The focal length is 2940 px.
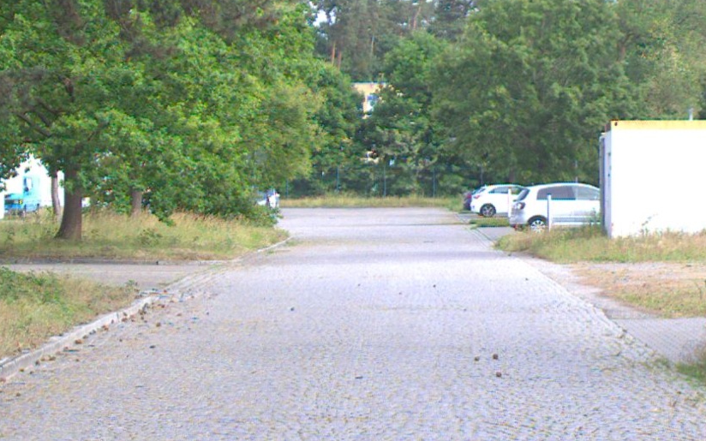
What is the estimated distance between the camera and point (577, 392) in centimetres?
2274

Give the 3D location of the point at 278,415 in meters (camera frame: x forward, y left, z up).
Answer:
(20.01, 0.50, -1.32)

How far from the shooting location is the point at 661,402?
851 inches

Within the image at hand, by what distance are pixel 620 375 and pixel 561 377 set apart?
0.75 meters

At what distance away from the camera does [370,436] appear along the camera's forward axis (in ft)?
60.4

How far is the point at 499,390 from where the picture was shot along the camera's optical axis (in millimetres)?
22519

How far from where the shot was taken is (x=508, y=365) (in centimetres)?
2572

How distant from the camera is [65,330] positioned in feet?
95.8

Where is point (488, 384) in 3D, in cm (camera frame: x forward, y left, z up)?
(2305, -107, -128)

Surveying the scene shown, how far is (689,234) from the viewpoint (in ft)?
194

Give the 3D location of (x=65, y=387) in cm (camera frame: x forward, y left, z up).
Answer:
(2363, 232, -134)

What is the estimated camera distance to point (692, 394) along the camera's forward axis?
74.9 feet

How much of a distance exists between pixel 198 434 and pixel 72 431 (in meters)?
0.99

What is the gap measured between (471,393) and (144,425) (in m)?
3.31

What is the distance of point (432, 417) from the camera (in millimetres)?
19877
